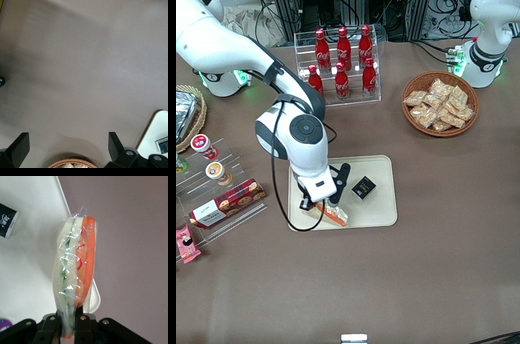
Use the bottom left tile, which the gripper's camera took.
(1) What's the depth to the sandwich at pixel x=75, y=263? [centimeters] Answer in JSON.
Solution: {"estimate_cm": 13.3}
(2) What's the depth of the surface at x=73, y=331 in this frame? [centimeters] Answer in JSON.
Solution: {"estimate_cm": 11.9}
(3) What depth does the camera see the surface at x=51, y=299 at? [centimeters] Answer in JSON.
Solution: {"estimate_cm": 30.7}
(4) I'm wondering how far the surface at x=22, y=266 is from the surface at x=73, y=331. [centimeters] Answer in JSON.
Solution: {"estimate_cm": 21.1}
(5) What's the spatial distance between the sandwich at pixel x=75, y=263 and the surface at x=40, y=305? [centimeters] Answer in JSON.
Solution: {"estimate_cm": 22.0}
